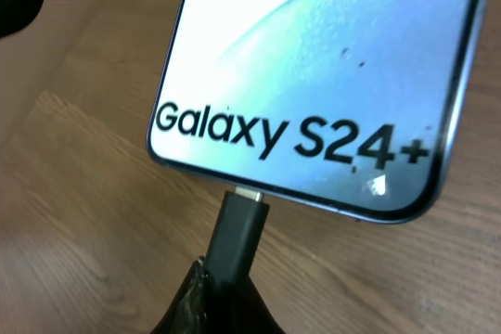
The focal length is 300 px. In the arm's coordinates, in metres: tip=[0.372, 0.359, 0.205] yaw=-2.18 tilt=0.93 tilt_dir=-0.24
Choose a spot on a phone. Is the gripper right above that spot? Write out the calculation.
Phone: pixel (312, 89)
Spot straight below the gripper: (326, 291)
Gap right in the image ≈ 0.038 m (measured parallel to the ground, though from here the point appears left of the landing spot)
Gap up in the image ≈ 0.035 m
Image right, in the arm's axes = (cos(yaw), sin(yaw)) = (cos(-2.18), sin(-2.18)) = (-0.572, -0.820)
Image up, in the arm's axes = (-sin(yaw), cos(yaw)) = (0.820, -0.572)
Move = gap right × image right + gap up × image up = 0.038 × (-0.572, -0.820) + 0.035 × (0.820, -0.572) = (0.007, -0.051) m
New position = tip + move = (0.372, 0.359) + (0.007, -0.051) = (0.379, 0.308) m
Distance to move = √(0.007² + (-0.051)²) = 0.051 m
Lined up (within 0.02 m)? 0.051 ≥ 0.02, so no
